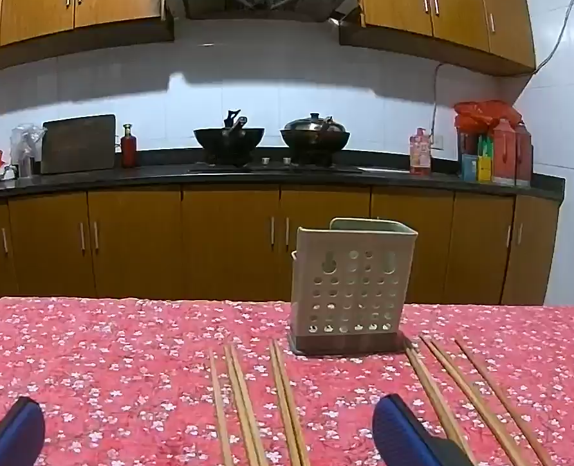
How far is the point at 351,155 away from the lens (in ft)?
7.041

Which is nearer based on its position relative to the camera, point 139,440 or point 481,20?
point 139,440

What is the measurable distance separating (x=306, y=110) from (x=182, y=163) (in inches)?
28.30

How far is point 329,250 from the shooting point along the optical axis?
40.9 centimetres

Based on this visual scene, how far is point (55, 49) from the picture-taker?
167.0 cm

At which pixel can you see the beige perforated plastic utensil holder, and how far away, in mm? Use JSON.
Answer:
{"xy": [351, 289], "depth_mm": 425}

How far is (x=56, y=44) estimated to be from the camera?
5.204 feet

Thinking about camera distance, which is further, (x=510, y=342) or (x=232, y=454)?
(x=510, y=342)

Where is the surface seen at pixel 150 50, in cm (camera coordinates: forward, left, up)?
(187.9, 67.7, 100.8)

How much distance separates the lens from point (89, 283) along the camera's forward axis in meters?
1.493

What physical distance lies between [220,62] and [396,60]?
997mm

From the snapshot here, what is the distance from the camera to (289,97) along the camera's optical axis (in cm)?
204.0

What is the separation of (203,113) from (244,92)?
0.797 feet

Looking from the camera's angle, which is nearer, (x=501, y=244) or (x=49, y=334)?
(x=49, y=334)

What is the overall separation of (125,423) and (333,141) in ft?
5.350

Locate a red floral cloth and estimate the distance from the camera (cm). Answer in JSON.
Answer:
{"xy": [116, 387], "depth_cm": 33.5}

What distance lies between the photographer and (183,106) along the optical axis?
1959 mm

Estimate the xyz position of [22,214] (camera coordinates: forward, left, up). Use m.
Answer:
(1.383, 1.086, 0.113)

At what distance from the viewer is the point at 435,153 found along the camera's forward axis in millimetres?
2224
